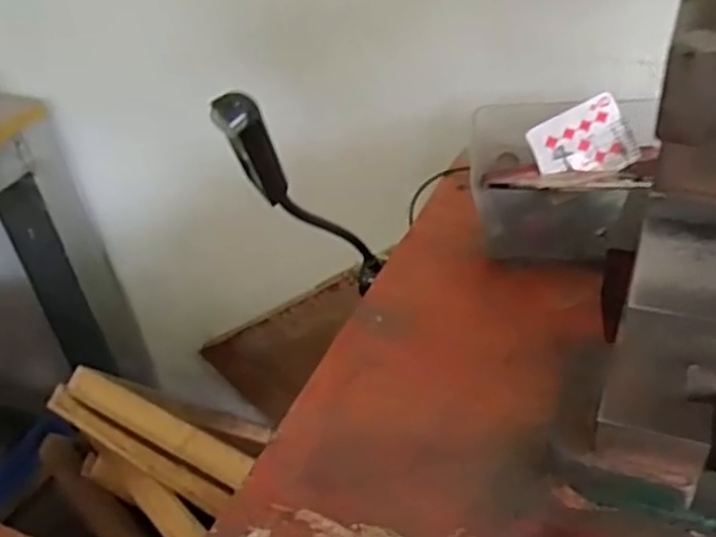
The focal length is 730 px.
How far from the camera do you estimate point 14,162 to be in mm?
865

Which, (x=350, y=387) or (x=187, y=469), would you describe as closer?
(x=350, y=387)

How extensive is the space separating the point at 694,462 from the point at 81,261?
863 mm

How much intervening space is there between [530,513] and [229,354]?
0.694 m

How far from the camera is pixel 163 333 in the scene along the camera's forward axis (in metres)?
1.094

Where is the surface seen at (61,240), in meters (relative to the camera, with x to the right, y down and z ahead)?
(-0.372, -0.035, 0.946)

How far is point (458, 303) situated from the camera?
50.1 cm

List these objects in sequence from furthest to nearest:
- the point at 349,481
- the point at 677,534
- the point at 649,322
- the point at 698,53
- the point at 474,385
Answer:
the point at 474,385 > the point at 349,481 > the point at 677,534 > the point at 649,322 > the point at 698,53

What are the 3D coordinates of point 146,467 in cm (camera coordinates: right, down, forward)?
(-20.2, 19.1, 70.8)

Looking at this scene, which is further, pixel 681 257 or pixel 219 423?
pixel 219 423

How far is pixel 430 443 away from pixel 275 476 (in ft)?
0.285

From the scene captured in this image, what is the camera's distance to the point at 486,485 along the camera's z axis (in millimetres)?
377

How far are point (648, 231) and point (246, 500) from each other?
9.73 inches

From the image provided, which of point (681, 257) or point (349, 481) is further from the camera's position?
point (349, 481)

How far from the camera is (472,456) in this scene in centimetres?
39.4

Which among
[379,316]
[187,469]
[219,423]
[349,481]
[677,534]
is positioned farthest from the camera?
[219,423]

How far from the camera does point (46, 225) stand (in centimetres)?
92.9

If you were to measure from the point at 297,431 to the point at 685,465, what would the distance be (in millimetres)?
224

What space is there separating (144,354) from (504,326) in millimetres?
764

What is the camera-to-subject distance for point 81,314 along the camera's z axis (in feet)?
3.315

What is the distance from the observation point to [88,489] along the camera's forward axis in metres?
0.809

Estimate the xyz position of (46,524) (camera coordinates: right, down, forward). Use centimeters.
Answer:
(-42.9, 35.3, 102.5)

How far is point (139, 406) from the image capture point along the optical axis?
0.703 m
